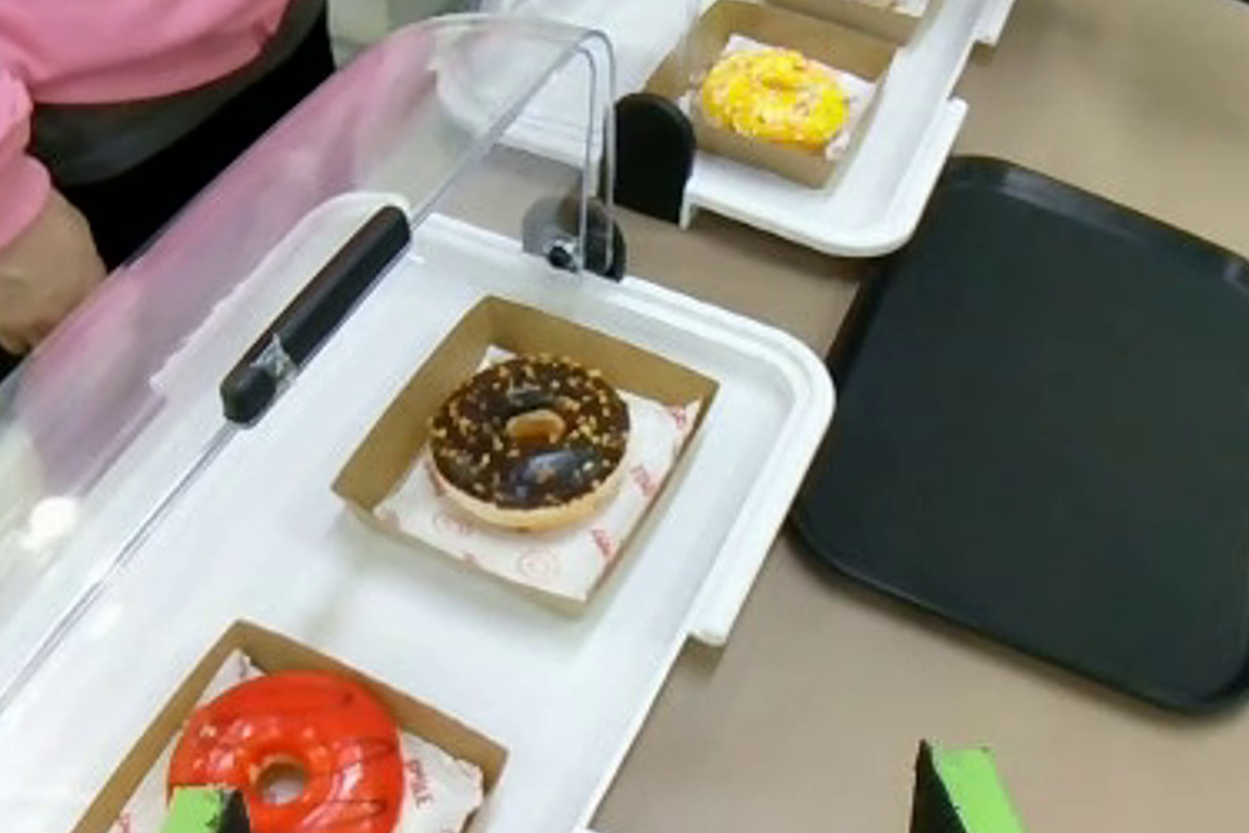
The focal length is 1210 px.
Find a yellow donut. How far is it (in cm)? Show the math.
Pixel: (777, 98)
Endpoints: (708, 76), (846, 116)
Span in pixels = √((846 - 708)² + (116 - 76)²) = 144 px
Physical span ≈ 8.9 cm
Distance from the camera = focal length × physical span / span in pixels = 1210 × 8.9 / 144 = 74.8 cm
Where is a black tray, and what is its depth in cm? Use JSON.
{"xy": [1054, 468], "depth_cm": 57.9}
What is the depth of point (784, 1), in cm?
82.2
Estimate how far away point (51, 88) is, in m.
0.64
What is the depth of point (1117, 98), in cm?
79.2
